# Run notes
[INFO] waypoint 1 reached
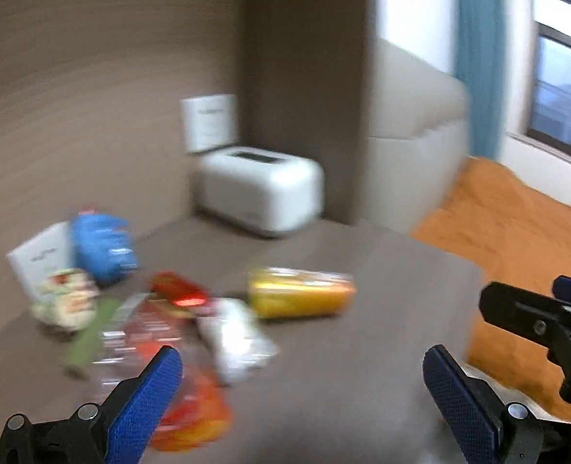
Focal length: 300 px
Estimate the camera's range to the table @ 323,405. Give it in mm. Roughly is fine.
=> approx. 205 mm
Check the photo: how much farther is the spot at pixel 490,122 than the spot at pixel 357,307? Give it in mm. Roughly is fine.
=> approx. 1324 mm
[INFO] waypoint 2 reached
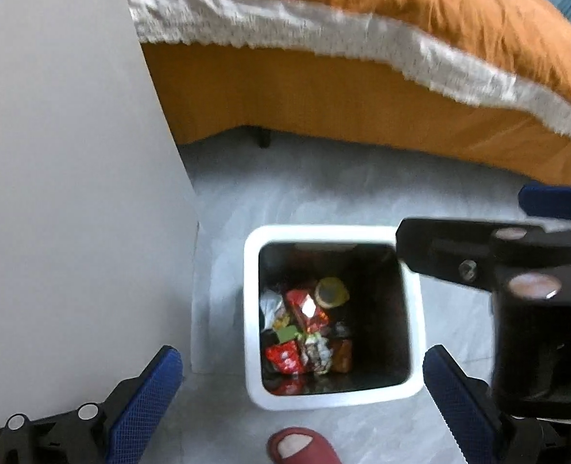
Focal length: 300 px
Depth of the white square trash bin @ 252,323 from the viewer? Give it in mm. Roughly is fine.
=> approx. 306 mm
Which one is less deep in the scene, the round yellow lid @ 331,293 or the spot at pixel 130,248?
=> the spot at pixel 130,248
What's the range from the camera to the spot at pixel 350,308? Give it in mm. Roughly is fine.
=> approx. 530 mm
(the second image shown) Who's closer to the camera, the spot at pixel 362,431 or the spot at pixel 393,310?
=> the spot at pixel 393,310
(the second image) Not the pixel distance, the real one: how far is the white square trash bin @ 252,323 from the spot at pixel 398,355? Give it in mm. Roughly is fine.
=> approx. 196 mm
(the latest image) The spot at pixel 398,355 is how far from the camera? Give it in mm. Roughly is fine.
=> approx. 341 mm
